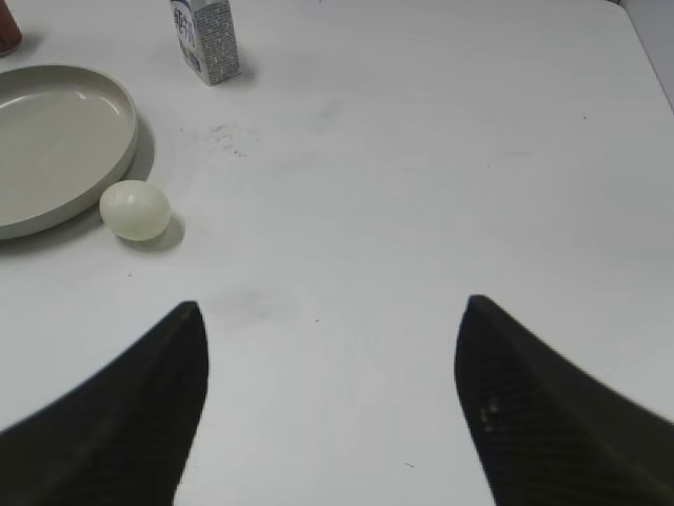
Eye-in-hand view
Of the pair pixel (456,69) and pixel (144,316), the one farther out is pixel (456,69).
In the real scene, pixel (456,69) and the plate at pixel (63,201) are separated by 385 mm, point to point.
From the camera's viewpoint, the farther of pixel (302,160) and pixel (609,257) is pixel (302,160).
